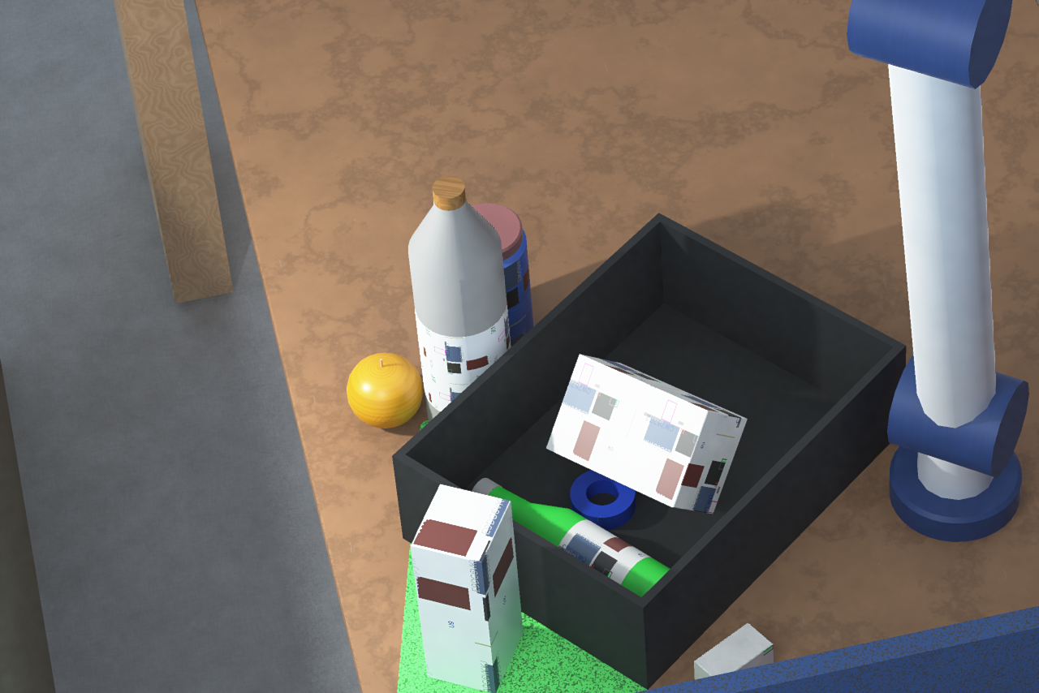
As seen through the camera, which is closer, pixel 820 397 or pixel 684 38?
pixel 820 397

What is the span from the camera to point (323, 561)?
4.419 meters

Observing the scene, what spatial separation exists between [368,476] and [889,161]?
673 millimetres

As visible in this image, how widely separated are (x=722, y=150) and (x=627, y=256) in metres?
0.304

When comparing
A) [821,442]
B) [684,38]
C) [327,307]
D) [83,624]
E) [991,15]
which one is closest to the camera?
[991,15]

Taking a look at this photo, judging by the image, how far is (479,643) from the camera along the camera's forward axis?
10.525ft

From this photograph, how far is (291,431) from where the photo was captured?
457.1cm

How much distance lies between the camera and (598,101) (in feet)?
12.444

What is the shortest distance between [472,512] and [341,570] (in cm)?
25.6

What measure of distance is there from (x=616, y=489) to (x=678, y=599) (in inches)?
8.36

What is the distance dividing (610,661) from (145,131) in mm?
1472

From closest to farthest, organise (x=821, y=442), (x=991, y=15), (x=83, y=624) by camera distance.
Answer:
(x=991, y=15) → (x=821, y=442) → (x=83, y=624)

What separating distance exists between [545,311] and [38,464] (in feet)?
3.878

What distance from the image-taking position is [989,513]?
3326 millimetres

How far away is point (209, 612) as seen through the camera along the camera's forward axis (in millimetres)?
4374

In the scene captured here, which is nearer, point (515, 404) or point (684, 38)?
point (515, 404)

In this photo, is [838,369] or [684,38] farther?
[684,38]

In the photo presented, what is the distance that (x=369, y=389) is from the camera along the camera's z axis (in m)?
3.443

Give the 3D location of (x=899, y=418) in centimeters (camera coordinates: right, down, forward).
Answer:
(35.2, 6.7, 327.7)

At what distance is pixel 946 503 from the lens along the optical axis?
131.30 inches

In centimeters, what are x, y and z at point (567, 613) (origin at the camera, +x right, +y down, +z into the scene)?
(4.5, 24.7, 326.3)

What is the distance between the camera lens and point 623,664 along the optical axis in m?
3.250

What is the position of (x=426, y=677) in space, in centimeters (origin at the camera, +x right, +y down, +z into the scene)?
(-8.6, 30.7, 327.5)
